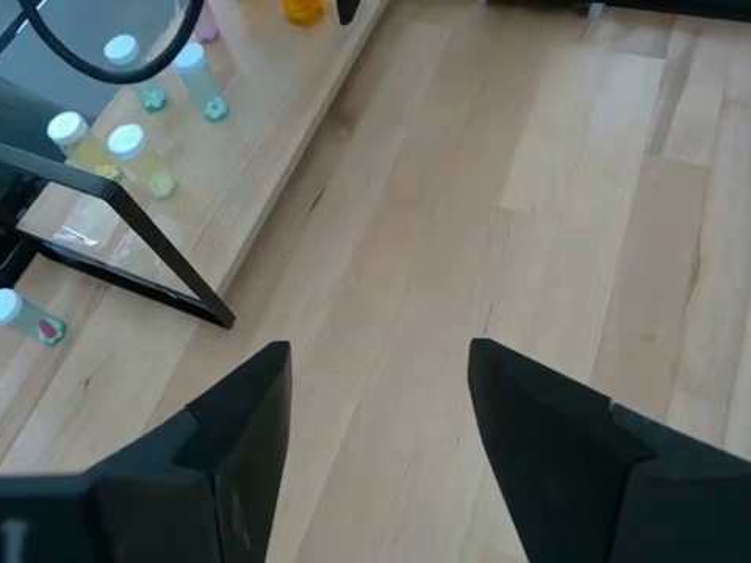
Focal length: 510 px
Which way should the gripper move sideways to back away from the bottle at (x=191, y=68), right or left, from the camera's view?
Right
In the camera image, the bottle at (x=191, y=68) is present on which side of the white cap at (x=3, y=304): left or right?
Right
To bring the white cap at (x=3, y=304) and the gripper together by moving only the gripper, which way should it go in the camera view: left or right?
Left
